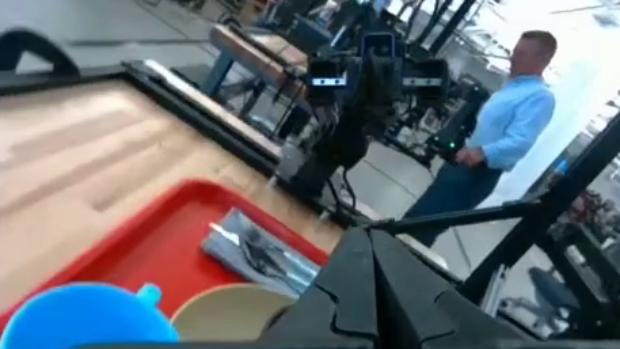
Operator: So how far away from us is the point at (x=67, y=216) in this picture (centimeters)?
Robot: 42.9 cm from the camera.
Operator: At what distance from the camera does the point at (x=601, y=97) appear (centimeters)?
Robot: Approximately 442.8 cm.
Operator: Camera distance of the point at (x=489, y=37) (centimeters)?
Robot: That's 458.8 cm.
